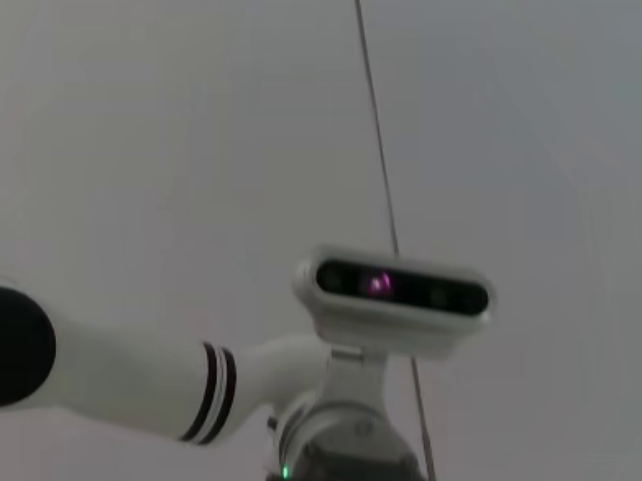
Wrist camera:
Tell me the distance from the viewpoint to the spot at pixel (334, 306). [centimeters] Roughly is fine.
50 centimeters.
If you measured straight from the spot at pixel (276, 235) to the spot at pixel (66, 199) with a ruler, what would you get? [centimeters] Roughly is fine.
19 centimeters.
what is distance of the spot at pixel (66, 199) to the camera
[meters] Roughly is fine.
0.87 meters.
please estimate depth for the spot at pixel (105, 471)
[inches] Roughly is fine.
34 inches.
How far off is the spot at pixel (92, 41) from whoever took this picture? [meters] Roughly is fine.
0.88 meters.
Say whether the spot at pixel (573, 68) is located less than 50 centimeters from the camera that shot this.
No.
